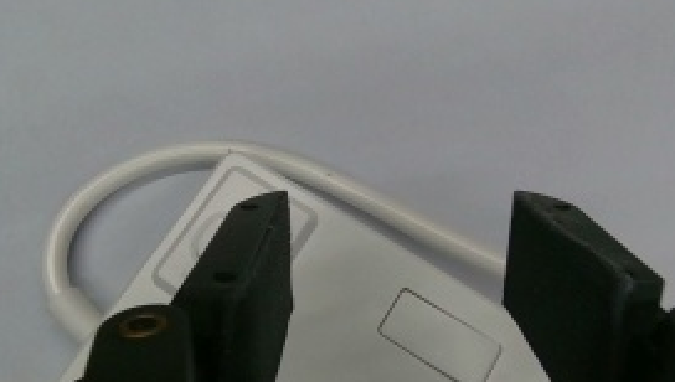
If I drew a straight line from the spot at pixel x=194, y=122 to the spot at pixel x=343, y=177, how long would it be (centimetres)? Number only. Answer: 5.5
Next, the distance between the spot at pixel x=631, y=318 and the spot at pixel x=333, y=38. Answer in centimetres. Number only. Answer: 14.8
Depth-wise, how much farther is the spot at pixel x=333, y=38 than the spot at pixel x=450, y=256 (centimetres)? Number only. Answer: 3.2
